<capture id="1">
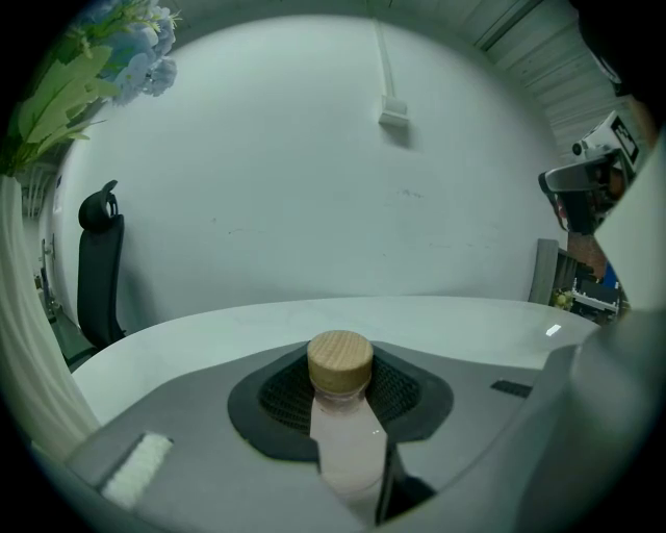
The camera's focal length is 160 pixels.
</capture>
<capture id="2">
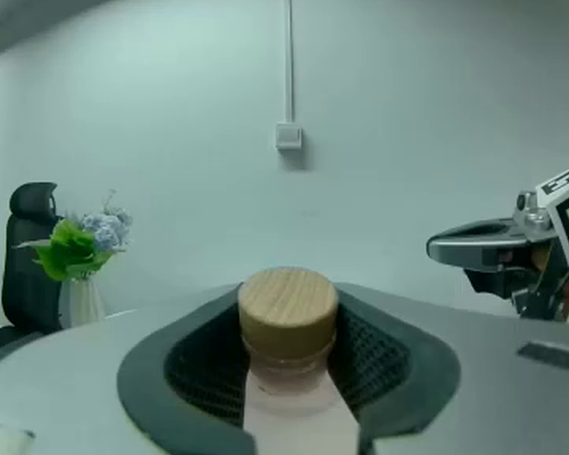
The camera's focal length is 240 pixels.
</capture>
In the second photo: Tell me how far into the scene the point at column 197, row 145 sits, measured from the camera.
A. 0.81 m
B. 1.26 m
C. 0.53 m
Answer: A
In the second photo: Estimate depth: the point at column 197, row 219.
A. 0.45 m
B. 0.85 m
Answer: B
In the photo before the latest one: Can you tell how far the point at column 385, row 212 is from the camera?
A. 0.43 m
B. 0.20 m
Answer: A
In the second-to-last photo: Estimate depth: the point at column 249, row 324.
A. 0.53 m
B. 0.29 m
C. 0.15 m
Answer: B
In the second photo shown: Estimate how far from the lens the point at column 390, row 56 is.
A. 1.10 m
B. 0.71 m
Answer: B
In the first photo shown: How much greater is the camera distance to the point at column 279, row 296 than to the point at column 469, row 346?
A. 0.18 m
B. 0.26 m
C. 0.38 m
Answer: A
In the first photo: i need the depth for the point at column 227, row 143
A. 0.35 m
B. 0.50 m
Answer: A
